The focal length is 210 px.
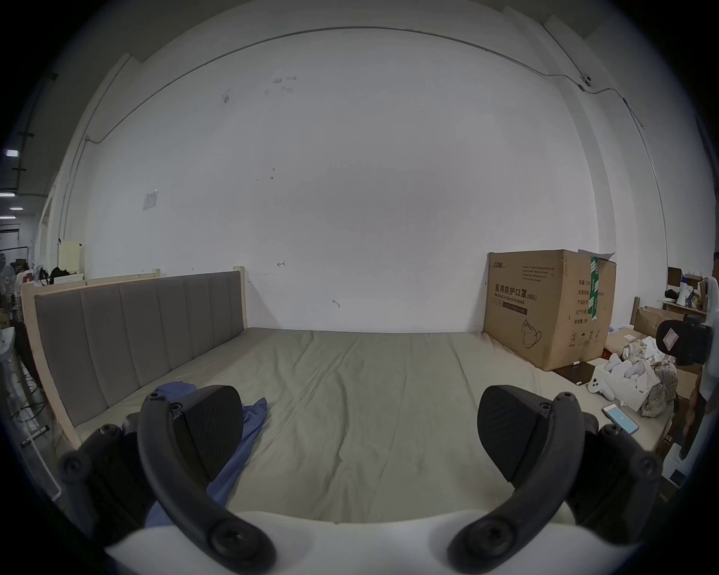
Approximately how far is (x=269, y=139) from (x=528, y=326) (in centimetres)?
185.8

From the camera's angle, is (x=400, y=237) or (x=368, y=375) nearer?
(x=368, y=375)

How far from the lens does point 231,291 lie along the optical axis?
106.4 cm

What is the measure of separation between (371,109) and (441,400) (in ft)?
5.313

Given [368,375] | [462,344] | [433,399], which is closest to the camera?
[433,399]

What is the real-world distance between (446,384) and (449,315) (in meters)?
0.656

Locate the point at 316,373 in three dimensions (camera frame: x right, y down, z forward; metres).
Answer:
(-0.156, 0.309, 0.721)

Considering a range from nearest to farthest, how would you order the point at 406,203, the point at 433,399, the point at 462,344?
the point at 433,399 < the point at 462,344 < the point at 406,203

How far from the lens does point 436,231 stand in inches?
46.08

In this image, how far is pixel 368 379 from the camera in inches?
27.09

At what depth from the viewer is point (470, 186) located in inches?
44.14

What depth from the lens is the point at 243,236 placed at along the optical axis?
120.1 cm

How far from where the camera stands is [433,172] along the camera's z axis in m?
1.123

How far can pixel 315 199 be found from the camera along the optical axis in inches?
46.14

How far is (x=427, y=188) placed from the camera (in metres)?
1.140

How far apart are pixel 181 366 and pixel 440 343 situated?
1.208 m

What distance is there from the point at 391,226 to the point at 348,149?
0.562 m

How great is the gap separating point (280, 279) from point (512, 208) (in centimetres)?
157.7

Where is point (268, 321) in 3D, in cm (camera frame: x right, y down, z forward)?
(-57.8, 20.6, 125.7)

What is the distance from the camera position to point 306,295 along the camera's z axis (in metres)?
1.237

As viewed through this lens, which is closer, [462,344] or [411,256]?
[462,344]

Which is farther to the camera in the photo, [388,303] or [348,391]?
[388,303]

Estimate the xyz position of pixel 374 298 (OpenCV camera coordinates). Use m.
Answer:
(0.083, 0.059, 1.227)
